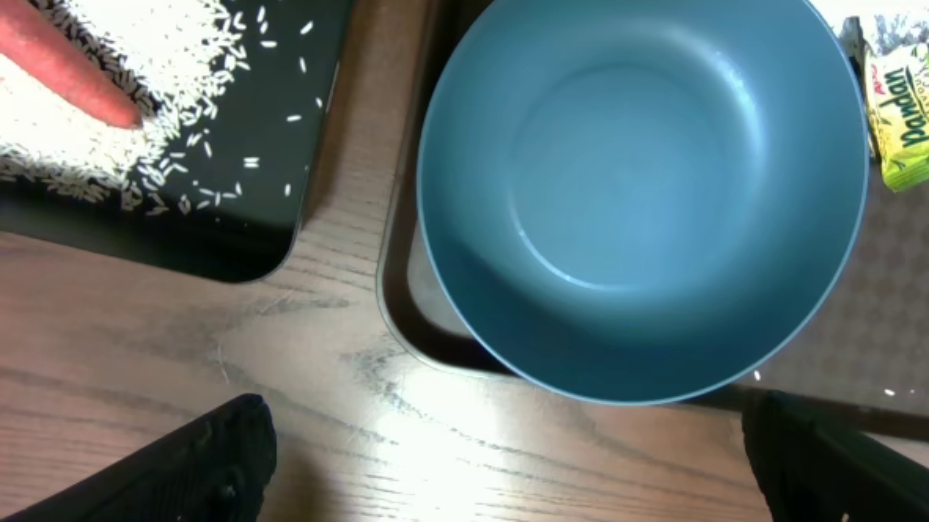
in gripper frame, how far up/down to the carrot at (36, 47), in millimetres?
Go 52 millimetres up.
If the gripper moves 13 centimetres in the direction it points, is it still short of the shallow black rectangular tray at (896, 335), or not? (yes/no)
Yes
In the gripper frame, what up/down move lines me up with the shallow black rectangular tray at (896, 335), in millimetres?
The gripper should go 112 millimetres down.
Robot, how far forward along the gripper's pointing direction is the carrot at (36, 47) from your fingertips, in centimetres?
Approx. 14.9 centimetres.
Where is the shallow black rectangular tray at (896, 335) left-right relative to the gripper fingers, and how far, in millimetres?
Best guess: 234 millimetres right.
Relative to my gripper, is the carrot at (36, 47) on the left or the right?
Pretty sure it's left.
